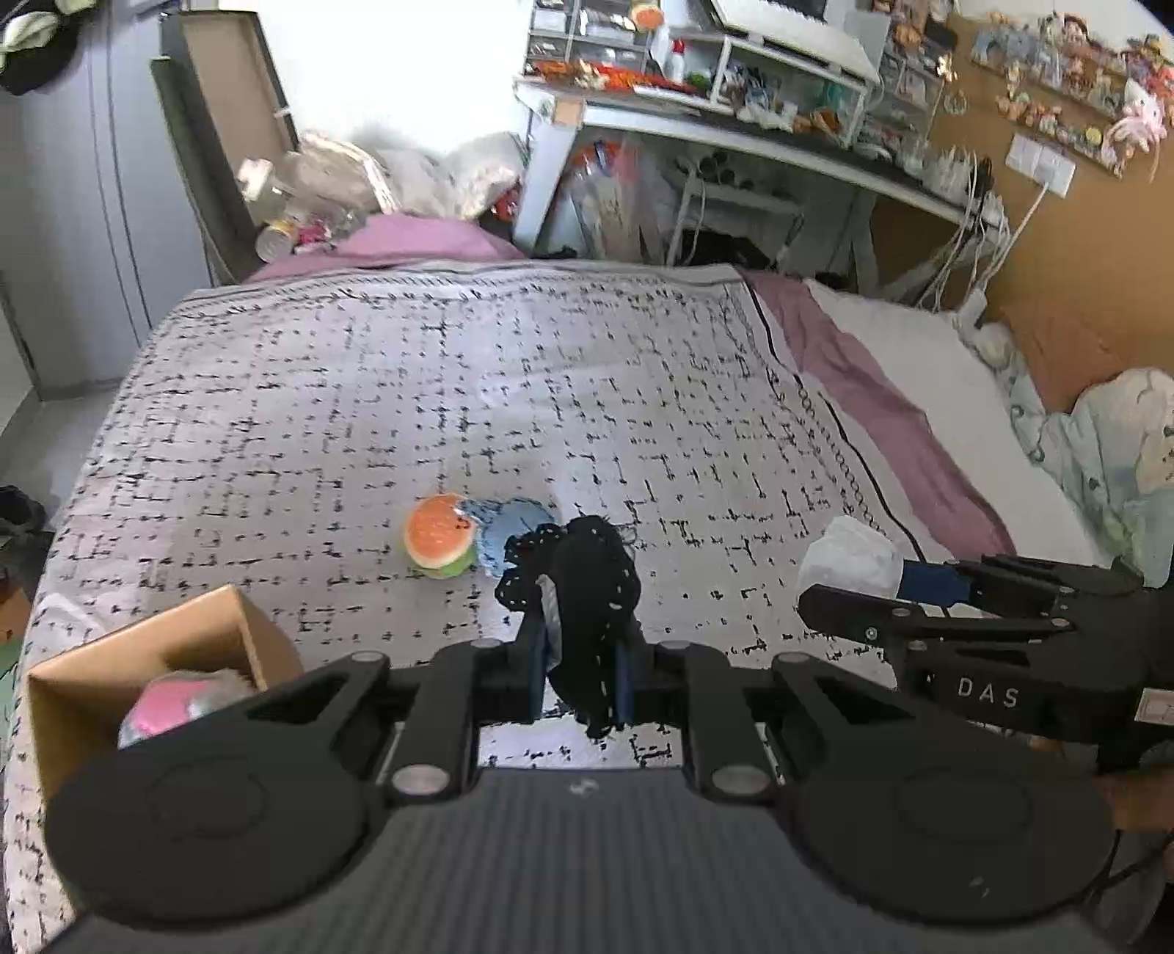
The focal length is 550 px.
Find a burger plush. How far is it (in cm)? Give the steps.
Location: (439, 535)
Edges: (406, 553), (464, 516)
Size in the image = sqrt((464 - 406)^2 + (553 - 516)^2) = 69 px
True size ≈ 4.6 cm
Depth = focal length * true size / size in the image = 550 * 4.6 / 69 = 36.7 cm
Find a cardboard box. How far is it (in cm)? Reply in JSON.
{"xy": [147, 661], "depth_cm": 21.4}
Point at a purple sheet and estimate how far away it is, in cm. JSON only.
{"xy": [881, 410], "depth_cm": 55.3}
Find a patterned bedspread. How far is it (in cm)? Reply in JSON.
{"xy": [455, 396], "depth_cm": 48.6}
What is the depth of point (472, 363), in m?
0.522
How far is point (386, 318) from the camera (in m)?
0.551
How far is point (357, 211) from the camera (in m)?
0.734
